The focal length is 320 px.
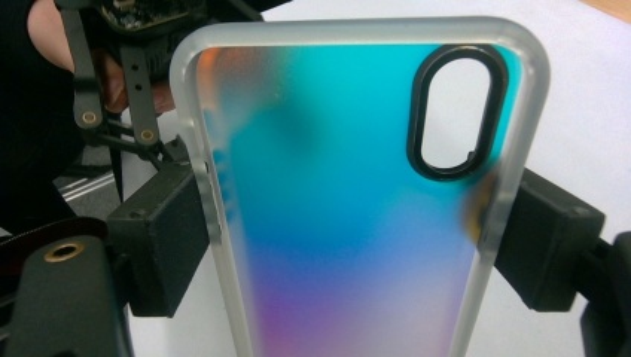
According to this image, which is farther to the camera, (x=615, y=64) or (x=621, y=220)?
(x=615, y=64)

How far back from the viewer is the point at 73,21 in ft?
0.45

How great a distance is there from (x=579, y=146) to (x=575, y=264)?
226 millimetres

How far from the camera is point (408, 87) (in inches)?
2.65

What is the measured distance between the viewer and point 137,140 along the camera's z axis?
0.14 metres

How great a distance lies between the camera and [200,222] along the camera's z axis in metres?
0.08

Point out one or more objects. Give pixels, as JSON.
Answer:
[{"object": "phone case", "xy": [350, 223]}]

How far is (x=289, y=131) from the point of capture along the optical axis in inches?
2.88

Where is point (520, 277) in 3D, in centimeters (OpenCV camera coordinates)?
(4.9, 2.3, 7.6)

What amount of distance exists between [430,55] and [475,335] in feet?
0.59

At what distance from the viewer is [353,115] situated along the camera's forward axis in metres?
0.07

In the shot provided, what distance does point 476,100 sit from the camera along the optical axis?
28.3 centimetres

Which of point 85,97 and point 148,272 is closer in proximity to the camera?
point 148,272

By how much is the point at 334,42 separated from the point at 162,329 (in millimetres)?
230

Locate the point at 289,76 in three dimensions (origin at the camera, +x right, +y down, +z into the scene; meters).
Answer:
(-0.005, -0.022, 0.068)

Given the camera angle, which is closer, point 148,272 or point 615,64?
point 148,272

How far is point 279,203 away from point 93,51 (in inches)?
5.12

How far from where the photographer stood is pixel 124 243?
0.210ft
